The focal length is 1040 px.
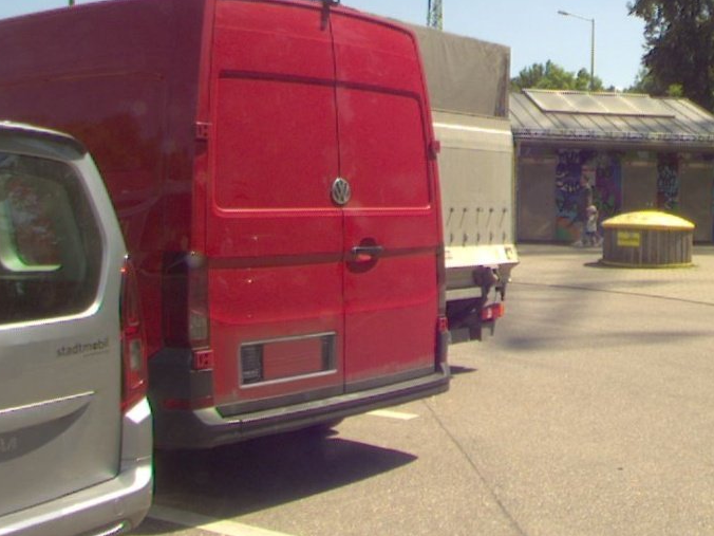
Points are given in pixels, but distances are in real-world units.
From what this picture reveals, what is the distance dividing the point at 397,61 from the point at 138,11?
1452mm

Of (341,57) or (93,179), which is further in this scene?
(341,57)

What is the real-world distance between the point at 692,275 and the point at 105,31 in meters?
15.5

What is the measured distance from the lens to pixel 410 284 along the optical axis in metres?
6.03

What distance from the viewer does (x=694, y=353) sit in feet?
33.5

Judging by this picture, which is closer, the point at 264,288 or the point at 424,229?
the point at 264,288

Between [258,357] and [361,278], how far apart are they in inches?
29.7

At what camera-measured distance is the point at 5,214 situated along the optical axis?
378 centimetres

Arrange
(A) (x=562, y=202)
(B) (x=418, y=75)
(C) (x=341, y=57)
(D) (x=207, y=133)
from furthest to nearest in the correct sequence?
1. (A) (x=562, y=202)
2. (B) (x=418, y=75)
3. (C) (x=341, y=57)
4. (D) (x=207, y=133)

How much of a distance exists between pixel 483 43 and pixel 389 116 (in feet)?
11.4

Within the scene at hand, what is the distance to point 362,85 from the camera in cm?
573

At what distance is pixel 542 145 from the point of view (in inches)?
1072

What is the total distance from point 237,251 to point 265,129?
0.61m

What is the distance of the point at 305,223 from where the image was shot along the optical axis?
5.42 meters

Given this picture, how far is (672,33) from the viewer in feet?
202

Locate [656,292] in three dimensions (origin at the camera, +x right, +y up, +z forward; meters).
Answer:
(4.92, -0.40, 16.66)

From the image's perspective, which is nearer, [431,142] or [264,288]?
[264,288]

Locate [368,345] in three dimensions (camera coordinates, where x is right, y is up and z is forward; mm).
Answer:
(76, -402, 5749)

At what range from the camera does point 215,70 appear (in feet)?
16.7

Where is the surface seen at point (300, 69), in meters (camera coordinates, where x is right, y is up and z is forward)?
(-0.28, 0.99, 5.42)

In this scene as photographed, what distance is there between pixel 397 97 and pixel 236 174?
126 centimetres

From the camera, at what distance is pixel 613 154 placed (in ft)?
94.8

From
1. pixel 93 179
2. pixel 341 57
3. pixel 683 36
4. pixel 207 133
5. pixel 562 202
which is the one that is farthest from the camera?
pixel 683 36
